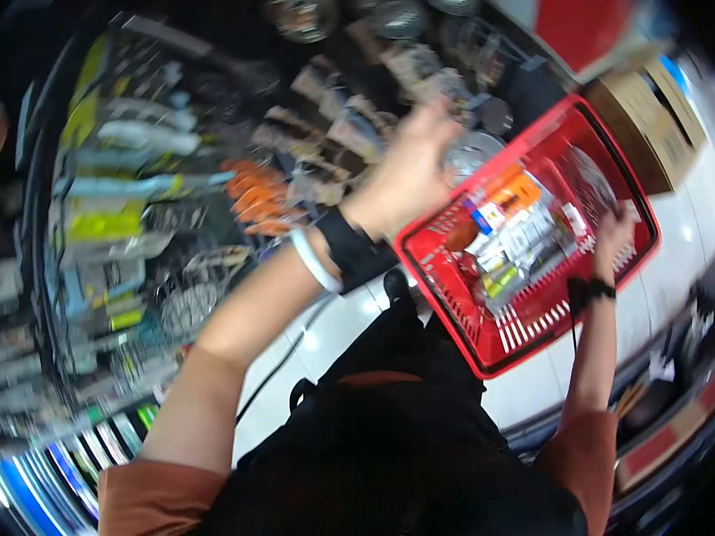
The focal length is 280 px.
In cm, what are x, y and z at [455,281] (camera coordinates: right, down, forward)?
(21.8, 3.0, 58.8)

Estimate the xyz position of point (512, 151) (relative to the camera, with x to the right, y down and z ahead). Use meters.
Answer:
(0.261, -0.191, 0.376)

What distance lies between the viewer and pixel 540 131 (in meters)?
0.340

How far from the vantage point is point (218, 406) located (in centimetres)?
19.6

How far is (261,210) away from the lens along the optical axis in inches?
18.94

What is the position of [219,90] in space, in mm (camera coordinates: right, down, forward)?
(-219, -289, 334)

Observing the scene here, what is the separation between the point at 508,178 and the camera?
56.8 centimetres

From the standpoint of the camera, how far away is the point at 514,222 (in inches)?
21.71

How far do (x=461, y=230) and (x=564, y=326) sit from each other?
0.335 metres

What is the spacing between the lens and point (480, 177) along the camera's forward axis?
40.9cm

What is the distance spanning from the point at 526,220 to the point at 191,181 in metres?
0.662

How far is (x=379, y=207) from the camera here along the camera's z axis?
22.4 centimetres

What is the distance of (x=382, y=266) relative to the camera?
10.44 inches

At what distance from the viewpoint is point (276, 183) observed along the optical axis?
1.745 feet
